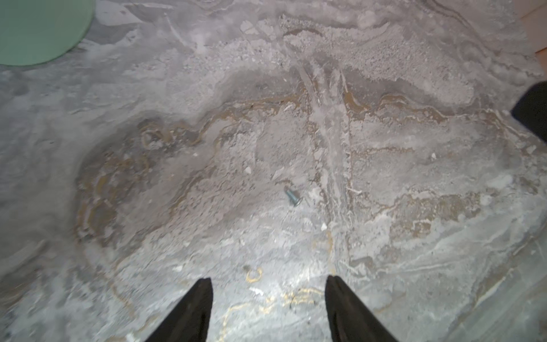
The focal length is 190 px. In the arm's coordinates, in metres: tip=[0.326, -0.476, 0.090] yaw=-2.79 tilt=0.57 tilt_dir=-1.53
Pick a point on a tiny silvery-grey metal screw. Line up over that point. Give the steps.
Tiny silvery-grey metal screw: at (295, 200)
Spot straight below the gripper: (253, 243)
Gap right in the picture: about 0.038 m
Gap up in the picture: about 0.034 m
Picture right, in the arm's axes = (cos(yaw), sin(yaw)) = (cos(-2.79), sin(-2.79)) = (-0.939, -0.344)
Picture up, in the arm's axes = (-sin(yaw), cos(yaw)) = (0.344, -0.939)
Move = gap right * picture right + gap up * picture up = 0.038 * (-0.939, -0.344) + 0.034 * (0.344, -0.939) = (-0.024, -0.045) m
New position = tip + move = (0.326, -0.476) + (-0.024, -0.045) = (0.302, -0.521) m
Distance to move = sqrt((-0.024)^2 + (-0.045)^2) = 0.051 m
Already lined up (within 0.02 m)? 0.051 >= 0.02, so no
